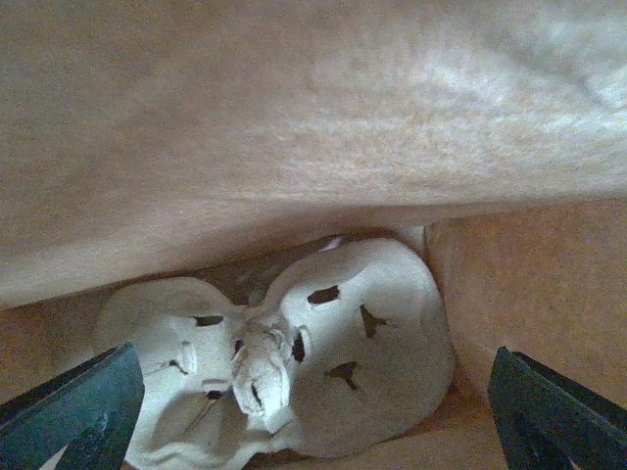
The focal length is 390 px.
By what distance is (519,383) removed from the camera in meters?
0.081

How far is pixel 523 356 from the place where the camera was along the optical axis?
8.5cm

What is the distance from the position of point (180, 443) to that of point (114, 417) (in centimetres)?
14.0

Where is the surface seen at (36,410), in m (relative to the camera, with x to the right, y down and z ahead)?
(-0.045, 0.028, 0.062)

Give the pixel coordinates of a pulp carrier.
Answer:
[371,313]

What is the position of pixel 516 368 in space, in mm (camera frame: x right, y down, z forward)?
(44, 29, 83)

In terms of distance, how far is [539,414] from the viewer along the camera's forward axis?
0.244ft

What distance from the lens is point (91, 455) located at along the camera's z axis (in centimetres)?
7.9

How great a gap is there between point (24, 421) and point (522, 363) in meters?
0.092

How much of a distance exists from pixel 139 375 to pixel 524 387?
0.089 metres

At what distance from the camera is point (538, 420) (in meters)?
0.075

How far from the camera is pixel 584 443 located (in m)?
0.063

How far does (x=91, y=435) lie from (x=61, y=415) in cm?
1.8

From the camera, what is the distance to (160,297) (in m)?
0.200

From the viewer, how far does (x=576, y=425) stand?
64 millimetres
